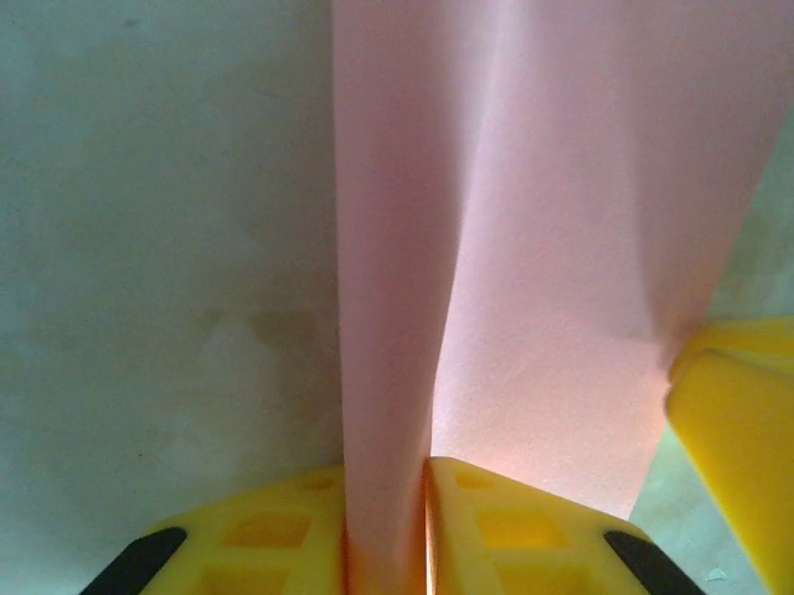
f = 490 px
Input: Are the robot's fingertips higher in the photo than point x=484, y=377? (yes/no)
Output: no
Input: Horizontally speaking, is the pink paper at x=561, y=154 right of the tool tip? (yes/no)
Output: yes
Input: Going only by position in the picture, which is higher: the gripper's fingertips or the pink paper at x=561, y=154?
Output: the pink paper at x=561, y=154
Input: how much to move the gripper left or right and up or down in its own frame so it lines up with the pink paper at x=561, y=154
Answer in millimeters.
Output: right 28, then up 58
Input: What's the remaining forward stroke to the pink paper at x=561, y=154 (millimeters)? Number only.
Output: 16
